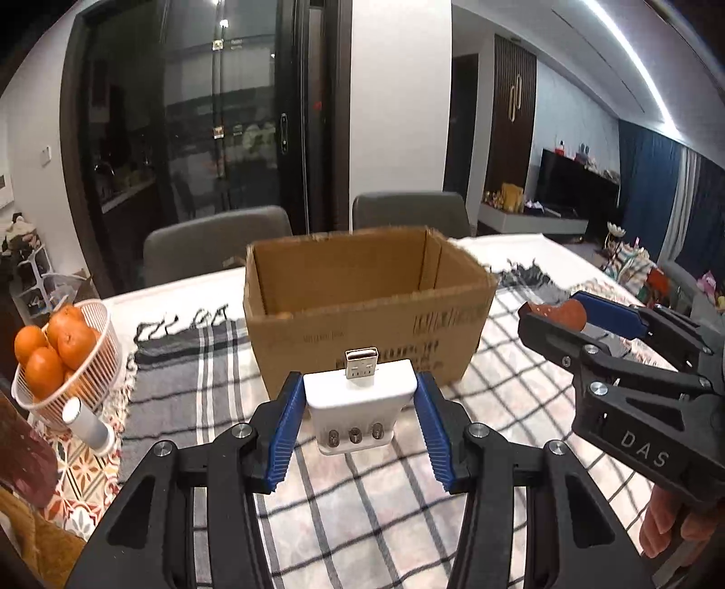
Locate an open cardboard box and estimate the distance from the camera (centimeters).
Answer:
(366, 317), 22.3 centimeters

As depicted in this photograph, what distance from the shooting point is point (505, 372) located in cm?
34.7

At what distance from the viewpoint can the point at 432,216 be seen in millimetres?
747

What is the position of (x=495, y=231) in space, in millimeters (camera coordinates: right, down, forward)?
(1375, -769, 2492)

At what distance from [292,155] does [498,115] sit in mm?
2203

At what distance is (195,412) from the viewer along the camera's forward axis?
11.15 inches

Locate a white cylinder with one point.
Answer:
(89, 426)

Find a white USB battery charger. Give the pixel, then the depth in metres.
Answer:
(360, 408), 0.108 metres

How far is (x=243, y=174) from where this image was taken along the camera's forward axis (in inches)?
48.78

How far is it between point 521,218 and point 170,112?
2.947 metres

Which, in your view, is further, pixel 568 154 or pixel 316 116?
pixel 568 154

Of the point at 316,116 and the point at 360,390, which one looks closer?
the point at 360,390

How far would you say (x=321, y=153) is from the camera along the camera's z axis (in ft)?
4.427

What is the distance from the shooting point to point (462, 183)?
2813mm

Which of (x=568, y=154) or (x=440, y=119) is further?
(x=568, y=154)

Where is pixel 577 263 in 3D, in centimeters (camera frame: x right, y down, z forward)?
(68.6, -14.2, 67.0)

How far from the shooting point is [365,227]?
689mm

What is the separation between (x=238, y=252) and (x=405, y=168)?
1.165 metres

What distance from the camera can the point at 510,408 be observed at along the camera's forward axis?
299 mm

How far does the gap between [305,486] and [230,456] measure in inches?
8.33
